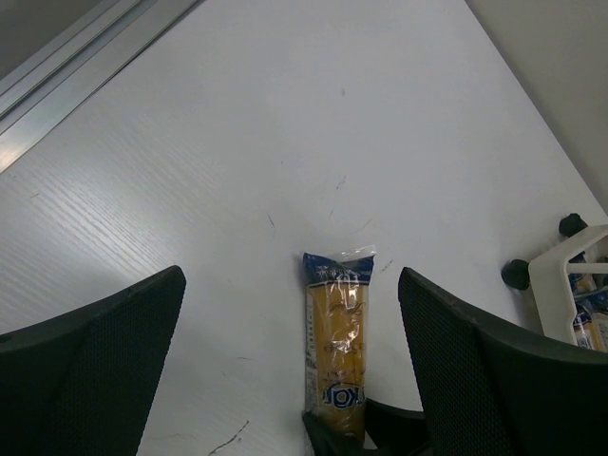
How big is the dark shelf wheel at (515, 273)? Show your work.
Actual span ≈ 3.9 cm
Endpoints: (515, 259), (515, 288)
Apparent span = 288 − 259 = 29 px
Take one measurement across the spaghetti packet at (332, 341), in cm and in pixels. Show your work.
Actual span ≈ 5.5 cm
Endpoints: (307, 340), (365, 344)
Apparent span = √((365 − 307)² + (344 − 340)²) = 58 px
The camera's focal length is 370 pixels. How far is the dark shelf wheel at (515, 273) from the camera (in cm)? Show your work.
Distance = focal length × actual span ÷ apparent span = 370 × 3.9 ÷ 29 = 49.8 cm
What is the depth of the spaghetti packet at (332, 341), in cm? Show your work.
Distance = focal length × actual span ÷ apparent span = 370 × 5.5 ÷ 58 = 35.1 cm
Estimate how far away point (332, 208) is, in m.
0.389
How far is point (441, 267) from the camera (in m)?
0.458
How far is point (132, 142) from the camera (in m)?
0.303
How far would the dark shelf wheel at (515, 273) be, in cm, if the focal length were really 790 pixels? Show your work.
Distance = focal length × actual span ÷ apparent span = 790 × 3.9 ÷ 29 = 106.2 cm
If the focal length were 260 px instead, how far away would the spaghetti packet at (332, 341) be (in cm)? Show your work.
Distance = focal length × actual span ÷ apparent span = 260 × 5.5 ÷ 58 = 24.7 cm
